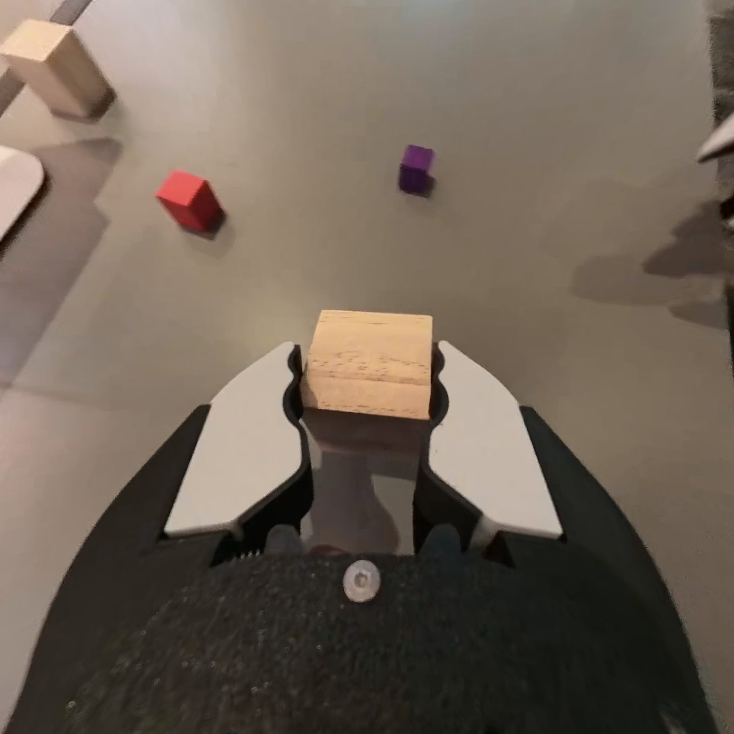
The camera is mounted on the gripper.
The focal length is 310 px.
The red cube @ column 189, row 204 — depth? Reply in plain English.

Somewhere near 20 cm.

Tell me the distance from the viewpoint to the grey worktop @ column 516, row 119. Reply in plain English.

Close to 26 cm.

Q: distance between the grey worktop @ column 516, row 119 and the pale wooden block @ column 55, row 71? Reply in plain English.

Around 35 cm.

